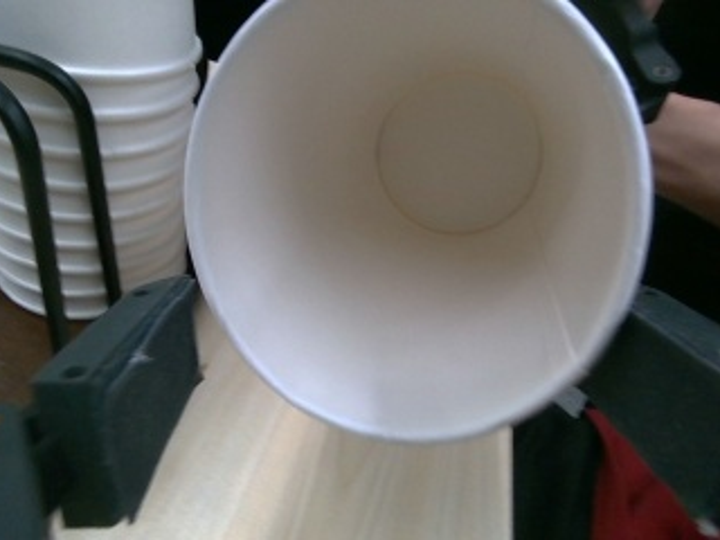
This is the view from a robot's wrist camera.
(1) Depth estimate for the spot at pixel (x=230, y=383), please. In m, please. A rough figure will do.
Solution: ~0.22 m
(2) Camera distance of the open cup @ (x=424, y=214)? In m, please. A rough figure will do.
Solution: ~0.16 m
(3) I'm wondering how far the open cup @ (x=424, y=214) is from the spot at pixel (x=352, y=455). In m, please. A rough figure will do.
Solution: ~0.11 m
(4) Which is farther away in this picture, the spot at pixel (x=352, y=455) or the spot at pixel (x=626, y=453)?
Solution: the spot at pixel (x=626, y=453)
